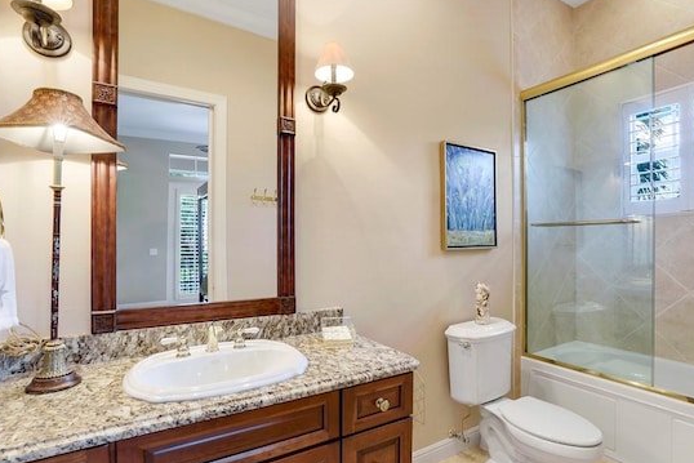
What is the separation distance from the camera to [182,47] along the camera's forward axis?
143cm

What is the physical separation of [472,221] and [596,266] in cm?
112

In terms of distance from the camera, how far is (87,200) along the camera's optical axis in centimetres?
127

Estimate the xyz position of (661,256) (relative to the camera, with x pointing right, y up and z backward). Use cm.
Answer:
(218, -17, -241)

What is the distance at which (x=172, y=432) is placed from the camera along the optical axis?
86 cm

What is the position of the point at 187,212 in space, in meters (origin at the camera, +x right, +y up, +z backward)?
(-0.62, 0.07, -1.42)

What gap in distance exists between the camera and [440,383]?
2.05 metres

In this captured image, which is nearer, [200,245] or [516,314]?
[200,245]

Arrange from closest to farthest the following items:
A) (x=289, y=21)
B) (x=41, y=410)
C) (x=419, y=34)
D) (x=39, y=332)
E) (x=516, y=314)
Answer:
1. (x=41, y=410)
2. (x=39, y=332)
3. (x=289, y=21)
4. (x=419, y=34)
5. (x=516, y=314)

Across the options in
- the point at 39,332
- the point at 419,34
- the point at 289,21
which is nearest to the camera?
the point at 39,332

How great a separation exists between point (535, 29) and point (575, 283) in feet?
6.32

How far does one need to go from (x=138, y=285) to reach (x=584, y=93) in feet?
9.34

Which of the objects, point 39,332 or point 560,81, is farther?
point 560,81

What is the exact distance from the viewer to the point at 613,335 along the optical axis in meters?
2.42

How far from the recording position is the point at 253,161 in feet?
5.09

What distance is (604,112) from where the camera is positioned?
7.89ft

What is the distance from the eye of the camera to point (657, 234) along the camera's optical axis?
2420mm

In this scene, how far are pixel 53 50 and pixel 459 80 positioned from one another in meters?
1.97

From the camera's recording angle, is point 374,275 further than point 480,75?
No

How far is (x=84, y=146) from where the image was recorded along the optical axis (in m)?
1.19

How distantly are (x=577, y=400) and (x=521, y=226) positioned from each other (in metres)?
1.16

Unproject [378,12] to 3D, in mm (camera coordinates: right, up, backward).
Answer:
(170, 1149, -1921)

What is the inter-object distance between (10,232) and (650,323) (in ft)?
10.9
